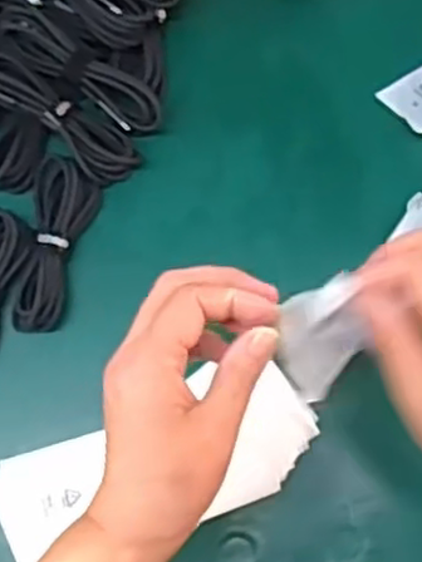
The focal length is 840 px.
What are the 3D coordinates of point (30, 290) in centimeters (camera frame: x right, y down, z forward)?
(-11.3, 0.7, 55.4)

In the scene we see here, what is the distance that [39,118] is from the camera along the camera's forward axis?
575 millimetres

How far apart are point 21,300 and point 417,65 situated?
30.8 centimetres

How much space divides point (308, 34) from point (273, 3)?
0.105 feet

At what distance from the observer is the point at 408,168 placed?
22.94 inches

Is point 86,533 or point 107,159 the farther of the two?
point 107,159

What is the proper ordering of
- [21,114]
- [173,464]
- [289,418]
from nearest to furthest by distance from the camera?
[173,464]
[289,418]
[21,114]

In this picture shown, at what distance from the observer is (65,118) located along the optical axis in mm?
566

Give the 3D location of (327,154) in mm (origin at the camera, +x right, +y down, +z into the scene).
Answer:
(81, -86, 588)

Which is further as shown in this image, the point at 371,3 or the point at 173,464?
the point at 371,3

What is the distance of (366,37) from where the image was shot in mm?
596

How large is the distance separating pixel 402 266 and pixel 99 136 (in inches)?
10.24

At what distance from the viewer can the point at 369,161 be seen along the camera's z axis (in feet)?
1.92

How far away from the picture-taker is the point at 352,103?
58.5 cm

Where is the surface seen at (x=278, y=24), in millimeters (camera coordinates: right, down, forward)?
(48, -175, 599)

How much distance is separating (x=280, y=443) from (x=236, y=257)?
0.434 ft

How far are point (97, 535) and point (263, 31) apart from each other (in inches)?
14.80

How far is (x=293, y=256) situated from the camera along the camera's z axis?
58.6 centimetres

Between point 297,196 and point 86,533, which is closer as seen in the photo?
point 86,533

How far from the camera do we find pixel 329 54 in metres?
0.59

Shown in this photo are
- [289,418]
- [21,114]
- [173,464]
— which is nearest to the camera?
[173,464]

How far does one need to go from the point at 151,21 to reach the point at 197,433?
0.33 metres

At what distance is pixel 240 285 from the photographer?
1.303 feet
